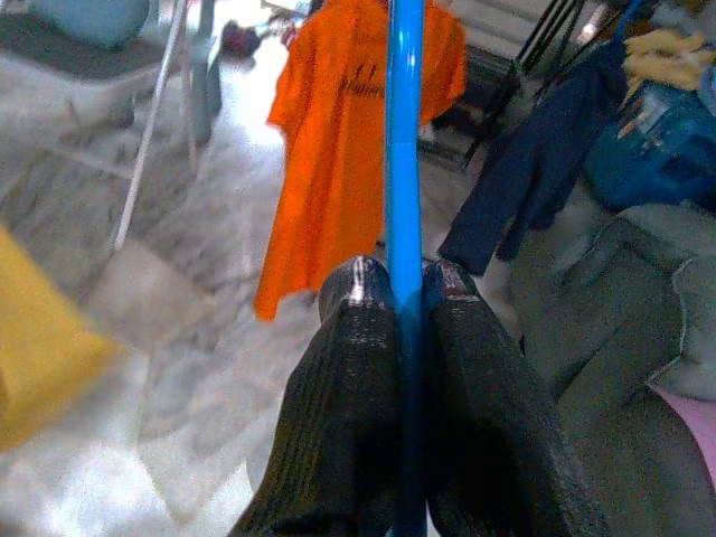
(1) Is the spot at (397, 323) farther from the camera than the spot at (163, 299)?
A) No
B) Yes
Solution: A
(2) Could you figure out which of the spot at (382, 335) and the spot at (709, 78) is farther away?
A) the spot at (709, 78)
B) the spot at (382, 335)
Solution: A
(3) Tell me the distance from the viewpoint to the spot at (102, 294).
A) 0.66 m
B) 0.98 m
C) 0.45 m
Solution: B
(4) Is the spot at (704, 57) further away from the camera than the spot at (210, 401)?
A) Yes
B) No
Solution: A
